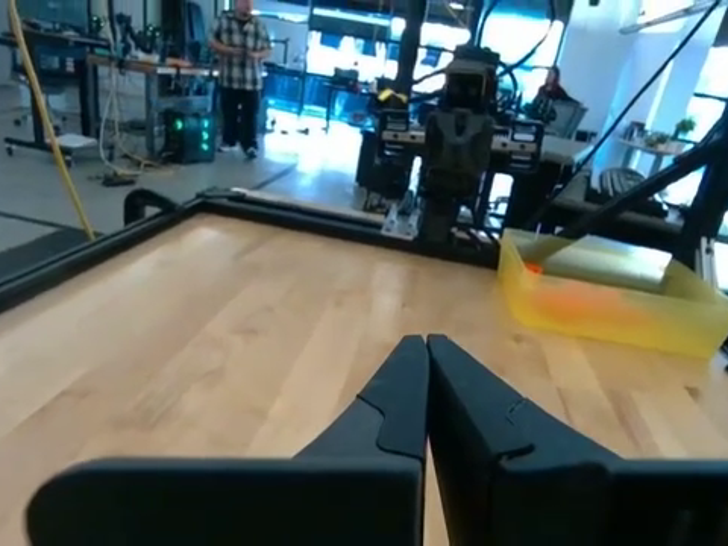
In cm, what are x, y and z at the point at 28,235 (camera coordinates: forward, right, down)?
(261.2, -176.4, -19.5)

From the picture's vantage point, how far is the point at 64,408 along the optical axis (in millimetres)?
327

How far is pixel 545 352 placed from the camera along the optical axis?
50.5 centimetres

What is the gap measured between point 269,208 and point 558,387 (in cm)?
52.4

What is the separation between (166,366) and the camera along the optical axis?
38.8cm

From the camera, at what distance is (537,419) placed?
0.066m

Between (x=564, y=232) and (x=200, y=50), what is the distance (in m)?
4.738

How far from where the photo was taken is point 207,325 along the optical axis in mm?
455

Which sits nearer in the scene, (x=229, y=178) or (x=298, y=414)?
(x=298, y=414)

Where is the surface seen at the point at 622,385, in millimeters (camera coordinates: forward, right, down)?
(465, 251, 109)

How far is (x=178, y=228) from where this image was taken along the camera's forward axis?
678 mm

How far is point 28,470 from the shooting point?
10.89 inches

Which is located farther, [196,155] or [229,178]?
[196,155]

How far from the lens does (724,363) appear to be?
542 millimetres

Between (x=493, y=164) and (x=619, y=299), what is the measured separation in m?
0.205

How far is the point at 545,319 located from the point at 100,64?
15.563ft

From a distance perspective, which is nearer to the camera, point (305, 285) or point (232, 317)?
point (232, 317)

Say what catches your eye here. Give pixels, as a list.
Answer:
- person (244, 61)
